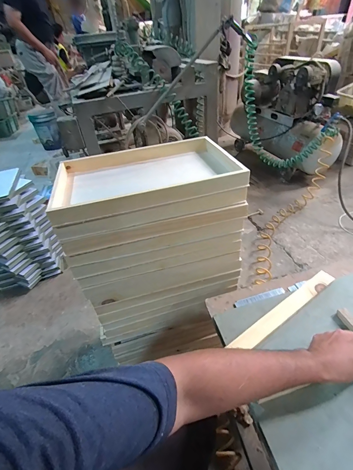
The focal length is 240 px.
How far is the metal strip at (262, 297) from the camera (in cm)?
56.8
